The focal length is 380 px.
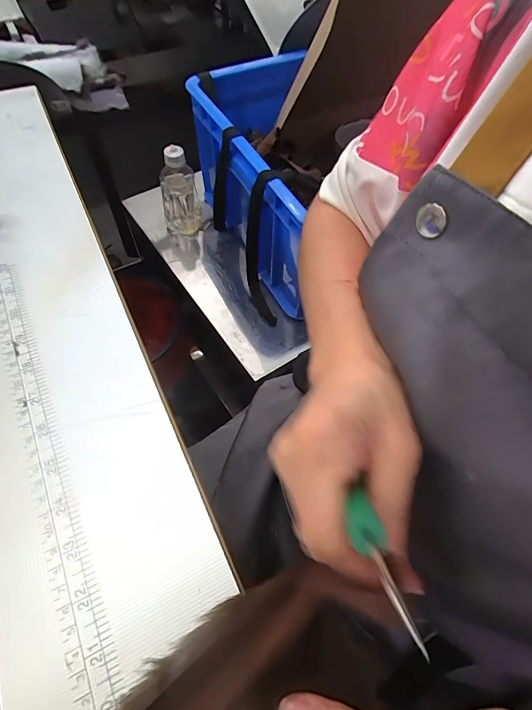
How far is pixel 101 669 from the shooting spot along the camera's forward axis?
187 millimetres

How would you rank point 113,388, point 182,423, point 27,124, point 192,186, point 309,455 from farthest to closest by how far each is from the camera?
point 182,423
point 192,186
point 27,124
point 113,388
point 309,455

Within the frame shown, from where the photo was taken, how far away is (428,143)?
0.711ft

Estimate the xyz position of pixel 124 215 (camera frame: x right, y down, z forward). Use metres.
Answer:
(-0.285, -0.281, 0.768)

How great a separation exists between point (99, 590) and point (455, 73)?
1.062 feet

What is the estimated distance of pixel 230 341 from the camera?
0.585 m

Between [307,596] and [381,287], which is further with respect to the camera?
[381,287]

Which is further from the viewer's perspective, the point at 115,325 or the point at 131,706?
the point at 115,325

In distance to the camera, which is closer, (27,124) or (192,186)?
(27,124)

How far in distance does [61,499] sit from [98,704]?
0.100 m

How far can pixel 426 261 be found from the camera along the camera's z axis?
0.593ft

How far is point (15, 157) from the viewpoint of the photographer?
0.386 meters

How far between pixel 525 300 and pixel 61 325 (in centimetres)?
29.0

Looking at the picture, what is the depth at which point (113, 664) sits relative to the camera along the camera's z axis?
18.8 centimetres

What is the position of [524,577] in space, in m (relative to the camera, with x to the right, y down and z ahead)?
(0.112, 0.096, 0.165)

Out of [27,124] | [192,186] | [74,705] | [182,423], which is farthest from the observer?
[182,423]

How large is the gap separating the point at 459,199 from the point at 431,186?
0.016 m

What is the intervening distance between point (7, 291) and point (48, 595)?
0.725 feet

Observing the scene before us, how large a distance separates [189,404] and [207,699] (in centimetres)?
86.1

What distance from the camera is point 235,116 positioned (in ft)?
2.107

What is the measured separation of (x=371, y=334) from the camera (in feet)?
0.729

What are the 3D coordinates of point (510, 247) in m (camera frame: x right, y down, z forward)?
(0.096, -0.042, 0.149)

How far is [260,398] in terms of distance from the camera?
1.422ft
